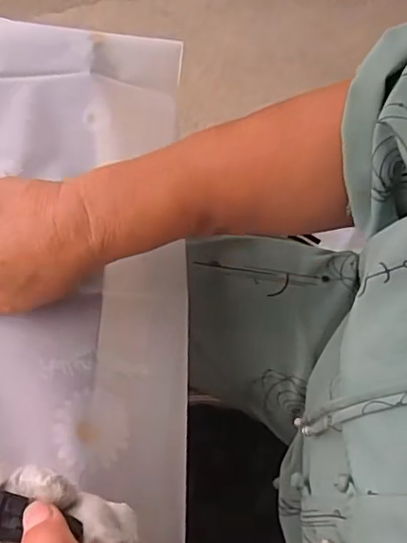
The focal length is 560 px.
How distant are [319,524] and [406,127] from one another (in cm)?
24.0

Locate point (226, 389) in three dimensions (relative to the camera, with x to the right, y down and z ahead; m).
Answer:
(0.019, 0.102, 0.478)

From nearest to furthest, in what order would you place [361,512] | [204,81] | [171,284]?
[361,512], [171,284], [204,81]

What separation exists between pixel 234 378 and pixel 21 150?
24.7 cm

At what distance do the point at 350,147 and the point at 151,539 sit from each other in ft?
0.86

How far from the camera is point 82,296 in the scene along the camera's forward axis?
14.42 inches

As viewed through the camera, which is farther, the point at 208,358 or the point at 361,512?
the point at 208,358

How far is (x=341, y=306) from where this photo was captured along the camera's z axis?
454 millimetres

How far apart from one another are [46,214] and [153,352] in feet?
0.39

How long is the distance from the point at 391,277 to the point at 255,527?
0.29 metres

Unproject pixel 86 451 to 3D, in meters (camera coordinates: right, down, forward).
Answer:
(-0.073, 0.112, 0.337)

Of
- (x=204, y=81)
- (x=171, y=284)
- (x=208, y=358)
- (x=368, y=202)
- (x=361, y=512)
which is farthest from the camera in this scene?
(x=204, y=81)

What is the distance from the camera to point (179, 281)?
1.278 feet

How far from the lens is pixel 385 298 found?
0.928 feet

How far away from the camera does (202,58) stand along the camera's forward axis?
106.8 centimetres

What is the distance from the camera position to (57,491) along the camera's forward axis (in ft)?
0.80

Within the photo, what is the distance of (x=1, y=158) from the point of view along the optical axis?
39.8 centimetres

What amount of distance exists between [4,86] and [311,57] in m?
0.81

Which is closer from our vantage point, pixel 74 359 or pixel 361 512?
pixel 361 512

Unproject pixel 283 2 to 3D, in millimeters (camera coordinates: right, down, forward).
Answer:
(153, -524, 1134)

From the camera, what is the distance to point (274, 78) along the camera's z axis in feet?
3.53

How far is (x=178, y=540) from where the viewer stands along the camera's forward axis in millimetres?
344

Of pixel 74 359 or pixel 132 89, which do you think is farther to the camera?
pixel 132 89
